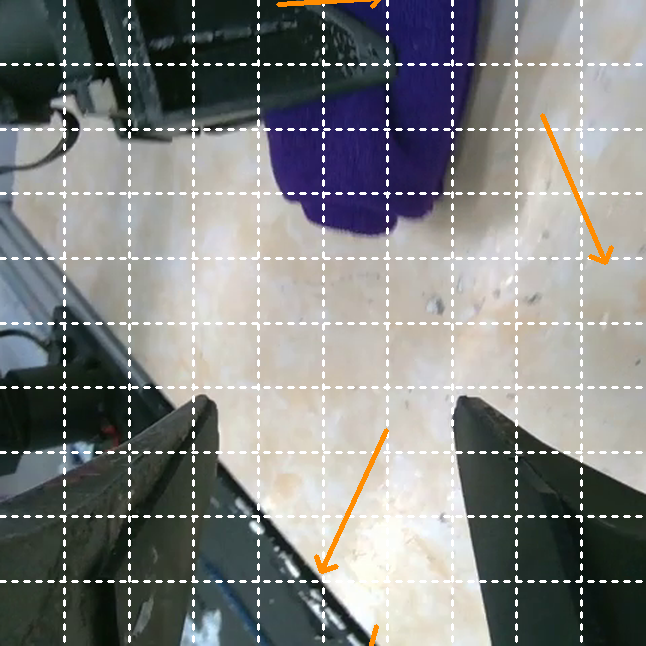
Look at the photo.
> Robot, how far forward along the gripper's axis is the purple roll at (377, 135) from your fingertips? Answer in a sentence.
I'd say 9.4 cm.
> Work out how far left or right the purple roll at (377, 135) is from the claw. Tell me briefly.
Probably 1.1 cm right.
